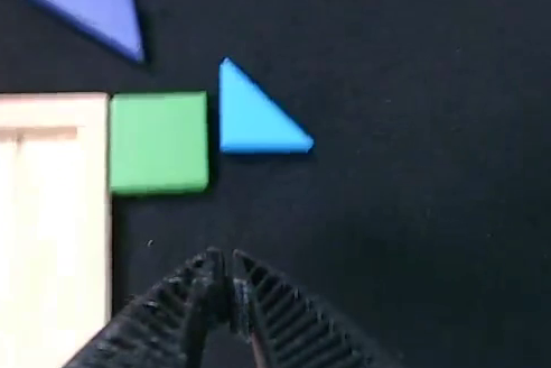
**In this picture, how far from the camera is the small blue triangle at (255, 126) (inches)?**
7.6 inches

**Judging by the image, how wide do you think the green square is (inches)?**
1.4 inches

